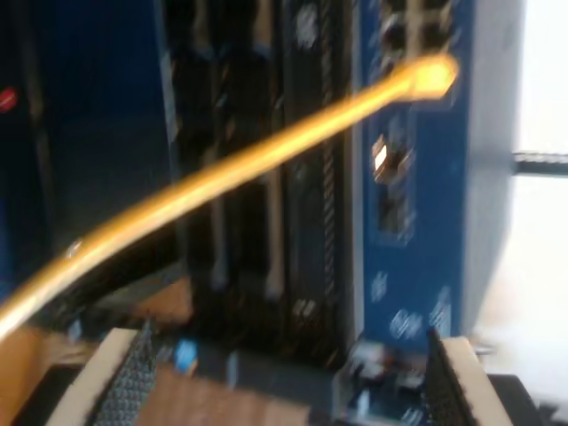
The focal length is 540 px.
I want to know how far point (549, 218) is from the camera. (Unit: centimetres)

70.9 centimetres

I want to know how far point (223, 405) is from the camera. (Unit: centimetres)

101.0 centimetres

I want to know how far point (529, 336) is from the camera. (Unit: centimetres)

80.9 centimetres

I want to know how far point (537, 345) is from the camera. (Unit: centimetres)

80.8 centimetres

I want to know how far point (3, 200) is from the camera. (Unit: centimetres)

33.2 centimetres

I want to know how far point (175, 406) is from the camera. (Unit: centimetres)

105.4 centimetres

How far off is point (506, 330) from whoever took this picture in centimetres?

82.2 centimetres

